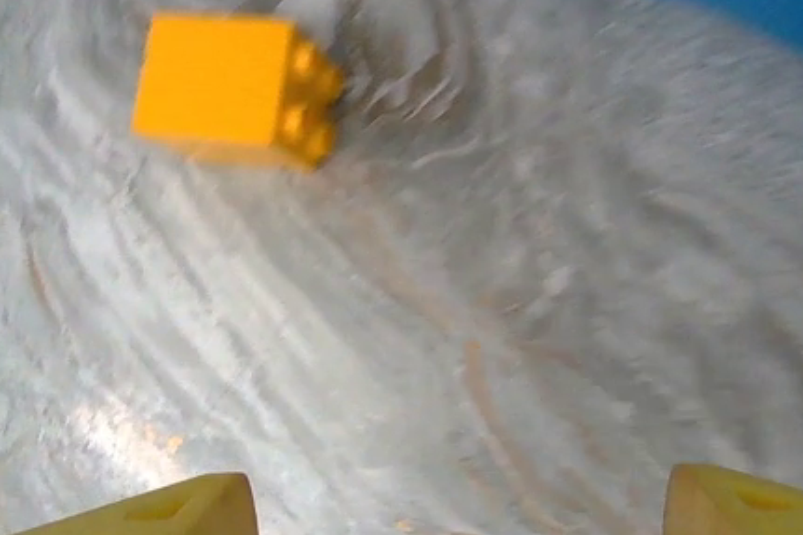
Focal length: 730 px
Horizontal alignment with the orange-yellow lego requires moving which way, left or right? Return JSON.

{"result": "left"}

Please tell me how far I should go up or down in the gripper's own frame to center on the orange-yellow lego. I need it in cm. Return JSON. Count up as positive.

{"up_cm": 2.8}

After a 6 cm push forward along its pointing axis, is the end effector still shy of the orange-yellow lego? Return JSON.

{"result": true}

